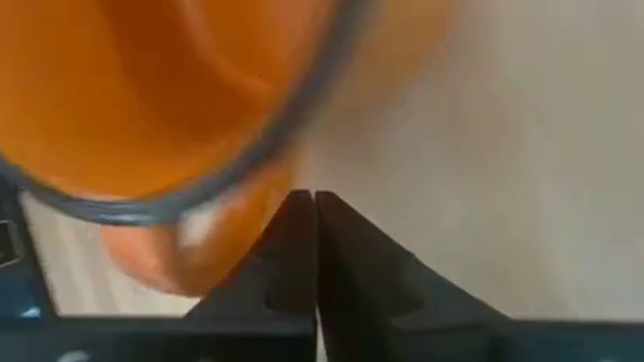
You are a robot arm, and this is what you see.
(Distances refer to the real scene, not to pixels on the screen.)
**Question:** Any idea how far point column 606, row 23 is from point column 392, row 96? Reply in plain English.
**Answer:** 11.0 cm or so.

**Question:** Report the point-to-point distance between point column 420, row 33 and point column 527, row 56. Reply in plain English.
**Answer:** Around 5.7 cm, point to point.

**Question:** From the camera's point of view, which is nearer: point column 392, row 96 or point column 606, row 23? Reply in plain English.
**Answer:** That would be point column 606, row 23.

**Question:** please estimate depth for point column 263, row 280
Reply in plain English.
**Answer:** 6.7 cm, roughly.

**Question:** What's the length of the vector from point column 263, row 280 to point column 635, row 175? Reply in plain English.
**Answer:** It comes to 25.4 cm.

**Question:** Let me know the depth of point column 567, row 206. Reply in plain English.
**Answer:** Close to 27.9 cm.

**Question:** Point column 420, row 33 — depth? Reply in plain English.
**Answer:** Close to 29.0 cm.

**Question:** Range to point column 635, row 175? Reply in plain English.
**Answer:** It's about 26.4 cm away.

